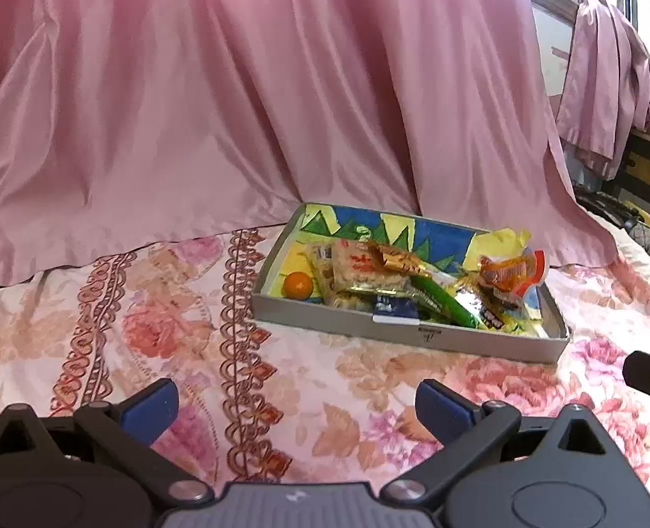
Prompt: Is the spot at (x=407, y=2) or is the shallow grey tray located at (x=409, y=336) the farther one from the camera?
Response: The spot at (x=407, y=2)

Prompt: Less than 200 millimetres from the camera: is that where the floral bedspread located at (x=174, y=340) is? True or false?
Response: False

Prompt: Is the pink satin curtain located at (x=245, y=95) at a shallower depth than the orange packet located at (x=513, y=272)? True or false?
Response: False

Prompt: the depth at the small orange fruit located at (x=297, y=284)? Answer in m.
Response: 0.410 metres

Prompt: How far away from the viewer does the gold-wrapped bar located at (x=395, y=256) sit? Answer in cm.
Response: 37.8 centimetres

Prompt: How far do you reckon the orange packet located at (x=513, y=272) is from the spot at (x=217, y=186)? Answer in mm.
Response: 473 millimetres

